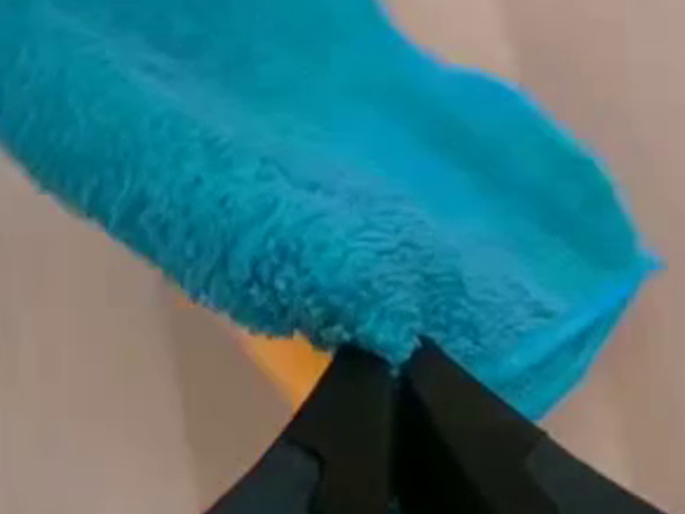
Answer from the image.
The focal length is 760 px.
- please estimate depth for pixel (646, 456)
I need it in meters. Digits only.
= 0.246
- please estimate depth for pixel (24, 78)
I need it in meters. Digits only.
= 0.131
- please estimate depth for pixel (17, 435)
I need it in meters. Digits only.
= 0.271
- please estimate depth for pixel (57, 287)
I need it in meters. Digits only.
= 0.277
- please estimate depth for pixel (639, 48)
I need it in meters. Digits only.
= 0.266
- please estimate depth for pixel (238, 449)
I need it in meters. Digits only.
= 0.261
